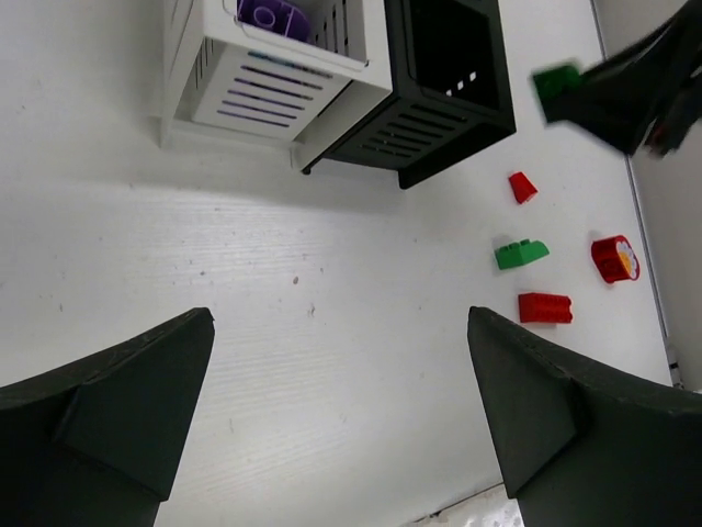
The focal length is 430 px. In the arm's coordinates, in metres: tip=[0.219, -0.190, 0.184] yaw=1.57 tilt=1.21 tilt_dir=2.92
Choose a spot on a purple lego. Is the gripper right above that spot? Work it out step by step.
Purple lego: at (279, 17)
Going straight down, the gripper lands at: (216, 348)
Offset right in the picture: about 0.002 m
Offset up in the picture: about 0.204 m
Picture right, in the arm's axes = (cos(yaw), sin(yaw)) = (cos(1.57), sin(1.57)) = (0.001, 1.000)
Picture up, in the arm's axes = (-sin(yaw), cos(yaw)) = (-1.000, 0.001)
Move = offset right * picture right + offset up * picture up = 0.002 * (0.001, 1.000) + 0.204 * (-1.000, 0.001) = (-0.204, 0.002) m
Goal = tip + move = (0.219, -0.190) + (-0.204, 0.002) = (0.015, -0.188) m
Distance to move = sqrt((-0.204)^2 + 0.002^2) = 0.204 m
Lined up (within 0.02 m)? 0.204 >= 0.02, so no
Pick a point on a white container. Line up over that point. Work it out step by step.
White container: at (242, 82)
Going straight down, the gripper lands at: (216, 348)
Offset right in the picture: about -0.018 m (as if seen from straight overhead; perspective puts the point's pixel right of the landing spot)
Offset up in the picture: about 0.145 m
Picture right, in the arm's axes = (cos(yaw), sin(yaw)) = (cos(1.57), sin(1.57)) = (0.001, 1.000)
Picture up, in the arm's axes = (-sin(yaw), cos(yaw)) = (-1.000, 0.001)
Move = offset right * picture right + offset up * picture up = -0.018 * (0.001, 1.000) + 0.145 * (-1.000, 0.001) = (-0.145, -0.018) m
Goal = tip + move = (0.219, -0.190) + (-0.145, -0.018) = (0.074, -0.208) m
Distance to move = sqrt((-0.145)^2 + (-0.018)^2) = 0.146 m
Lined up already (within 0.02 m)? 0.146 >= 0.02, so no
